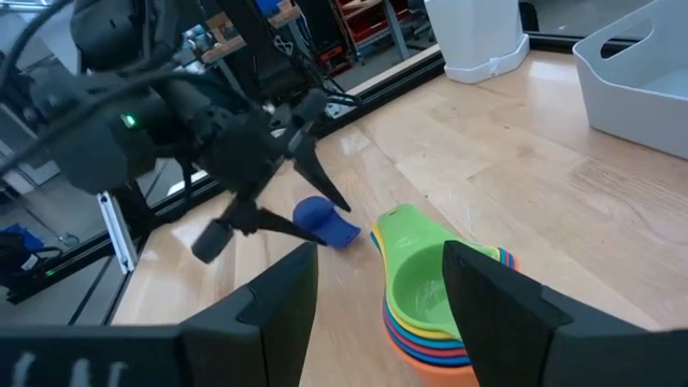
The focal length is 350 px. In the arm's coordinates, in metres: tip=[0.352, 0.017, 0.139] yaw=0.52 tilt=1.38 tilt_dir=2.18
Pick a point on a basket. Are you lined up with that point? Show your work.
Basket: at (648, 103)
Spot straight below the gripper: below the picture
Offset right in the picture: about 0.198 m
Offset up in the picture: about 0.184 m
Picture right, in the arm's axes = (cos(yaw), sin(yaw)) = (cos(0.52), sin(0.52)) = (0.868, 0.497)
Picture up, in the arm's axes = (-sin(yaw), cos(yaw)) = (-0.497, 0.868)
Move = offset right * picture right + offset up * picture up = 0.198 * (0.868, 0.497) + 0.184 * (-0.497, 0.868) = (0.080, 0.258) m
Goal = tip + move = (0.352, 0.017) + (0.080, 0.258) = (0.432, 0.275) m
Length of the move = sqrt(0.080^2 + 0.258^2) = 0.270 m
Lined up (within 0.02 m)? 0.270 >= 0.02, so no
